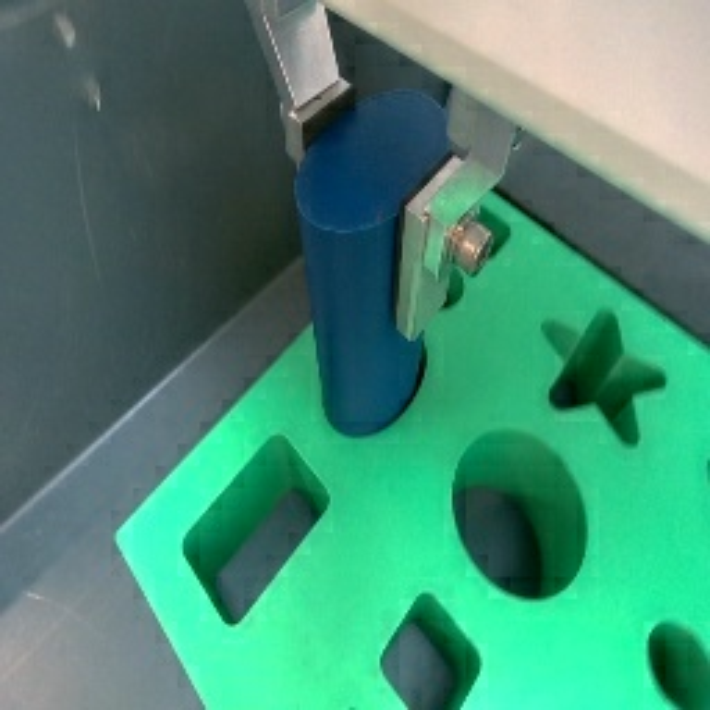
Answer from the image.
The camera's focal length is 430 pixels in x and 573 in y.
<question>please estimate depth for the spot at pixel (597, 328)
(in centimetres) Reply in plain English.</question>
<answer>The camera is 22.1 cm from the spot at pixel (597, 328).</answer>
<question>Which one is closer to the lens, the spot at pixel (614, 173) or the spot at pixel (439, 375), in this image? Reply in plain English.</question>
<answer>The spot at pixel (614, 173) is the nearer one.</answer>
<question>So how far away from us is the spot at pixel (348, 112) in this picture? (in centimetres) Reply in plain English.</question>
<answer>The spot at pixel (348, 112) sits about 13.3 cm away.</answer>
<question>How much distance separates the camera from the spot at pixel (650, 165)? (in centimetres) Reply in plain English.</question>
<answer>Roughly 6.3 cm from the viewpoint.</answer>
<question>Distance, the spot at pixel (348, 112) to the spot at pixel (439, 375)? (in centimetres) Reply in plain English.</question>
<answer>That's roughly 10.1 cm.</answer>
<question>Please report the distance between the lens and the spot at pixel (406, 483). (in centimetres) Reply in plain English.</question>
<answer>About 17.9 cm from the camera.</answer>
